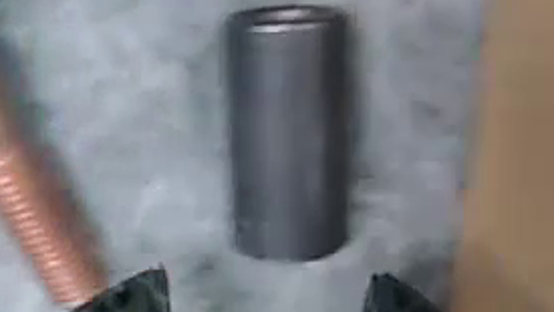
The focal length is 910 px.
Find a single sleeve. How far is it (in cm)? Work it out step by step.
Pixel: (289, 158)
Opposite edges: (290, 7), (290, 260)
Apparent size = 260 − 7 = 253 px
Real size ≈ 3.8 cm
Depth = focal length × real size ÷ apparent size = 910 × 3.8 ÷ 253 = 13.7 cm
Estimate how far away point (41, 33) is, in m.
0.132
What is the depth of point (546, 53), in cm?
12.4
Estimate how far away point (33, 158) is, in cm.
13.5
